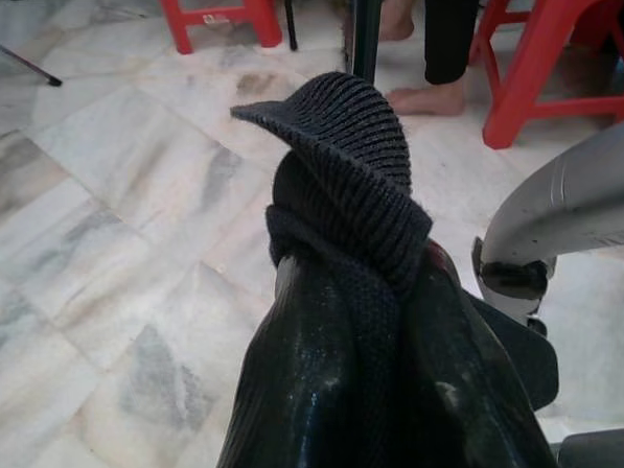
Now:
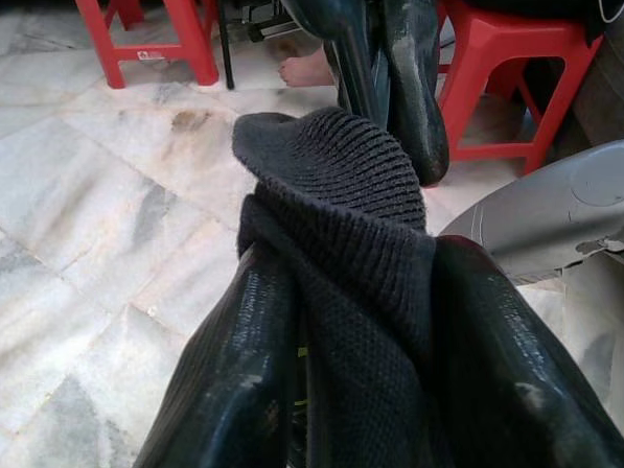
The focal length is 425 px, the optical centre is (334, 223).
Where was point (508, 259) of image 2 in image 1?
[596, 216]
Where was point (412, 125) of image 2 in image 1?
moved
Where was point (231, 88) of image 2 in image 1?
[294, 49]
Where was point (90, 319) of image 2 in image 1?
[165, 274]
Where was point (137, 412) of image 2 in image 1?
[207, 360]
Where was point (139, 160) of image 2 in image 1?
[207, 124]
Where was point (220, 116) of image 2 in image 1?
[283, 78]
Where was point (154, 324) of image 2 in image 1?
[222, 280]
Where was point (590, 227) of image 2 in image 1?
out of view
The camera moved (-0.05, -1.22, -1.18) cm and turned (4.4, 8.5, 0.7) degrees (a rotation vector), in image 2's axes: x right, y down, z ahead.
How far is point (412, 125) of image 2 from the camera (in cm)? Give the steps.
In image 1: it moved, so can't triangulate
Depth by eye ≈ 11.4 cm
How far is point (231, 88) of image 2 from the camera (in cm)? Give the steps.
In image 1: (294, 49)
Lens distortion: small
With the camera's turn undone = (294, 49) rotated by (-4.4, -8.5, -0.7) degrees = (229, 83)
Disparity in y = 83 - 88 = -5 px, too small to triangulate
Depth by eye ≈ 133.9 cm
